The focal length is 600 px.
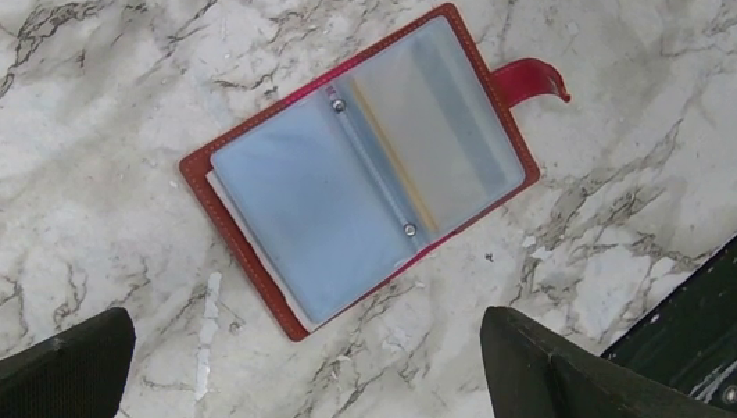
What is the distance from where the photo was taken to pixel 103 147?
267mm

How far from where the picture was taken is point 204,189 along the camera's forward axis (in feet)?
0.91

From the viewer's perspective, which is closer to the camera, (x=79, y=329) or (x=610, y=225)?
(x=79, y=329)

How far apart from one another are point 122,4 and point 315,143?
0.11 m

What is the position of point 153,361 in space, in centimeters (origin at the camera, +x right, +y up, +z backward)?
(-10.2, -7.3, -27.7)

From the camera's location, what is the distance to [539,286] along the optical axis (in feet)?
1.11

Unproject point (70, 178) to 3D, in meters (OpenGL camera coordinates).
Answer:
(-0.134, 0.014, -0.263)

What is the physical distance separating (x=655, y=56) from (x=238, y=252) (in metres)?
0.26

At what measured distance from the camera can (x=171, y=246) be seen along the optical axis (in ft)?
0.91

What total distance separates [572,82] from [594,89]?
0.01m

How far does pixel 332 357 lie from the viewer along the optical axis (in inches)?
11.95

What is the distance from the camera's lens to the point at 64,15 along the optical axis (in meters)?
0.26

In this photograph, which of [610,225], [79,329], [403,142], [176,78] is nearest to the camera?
[79,329]

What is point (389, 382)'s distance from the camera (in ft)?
1.03

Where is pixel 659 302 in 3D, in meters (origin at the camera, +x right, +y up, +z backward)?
(0.172, -0.056, -0.363)

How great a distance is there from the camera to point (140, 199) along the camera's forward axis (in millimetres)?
272

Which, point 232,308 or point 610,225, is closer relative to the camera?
point 232,308

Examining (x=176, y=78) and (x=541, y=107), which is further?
(x=541, y=107)

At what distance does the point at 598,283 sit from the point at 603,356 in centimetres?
4.5

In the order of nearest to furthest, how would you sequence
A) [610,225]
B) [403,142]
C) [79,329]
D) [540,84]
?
[79,329]
[403,142]
[540,84]
[610,225]

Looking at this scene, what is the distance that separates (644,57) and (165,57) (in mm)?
260

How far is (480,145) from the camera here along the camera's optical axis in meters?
0.31

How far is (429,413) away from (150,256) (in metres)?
0.17
